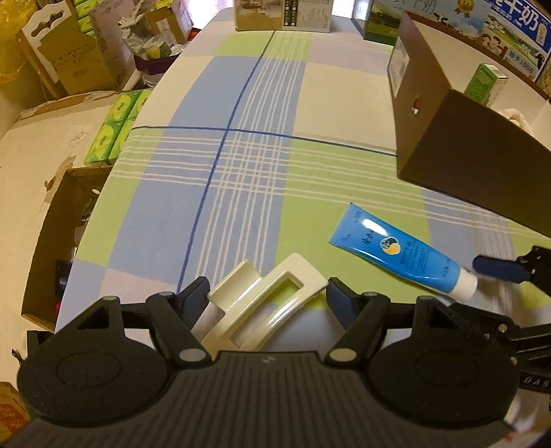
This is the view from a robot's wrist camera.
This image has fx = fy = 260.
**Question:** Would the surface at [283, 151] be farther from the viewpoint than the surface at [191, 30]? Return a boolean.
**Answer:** false

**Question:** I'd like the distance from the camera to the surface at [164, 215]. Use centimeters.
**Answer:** 22.2 centimeters

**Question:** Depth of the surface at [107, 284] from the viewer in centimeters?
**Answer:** 19.0 centimeters

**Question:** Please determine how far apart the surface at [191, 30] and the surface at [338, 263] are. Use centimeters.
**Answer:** 111.1 centimeters

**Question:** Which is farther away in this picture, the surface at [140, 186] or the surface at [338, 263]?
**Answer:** the surface at [140, 186]

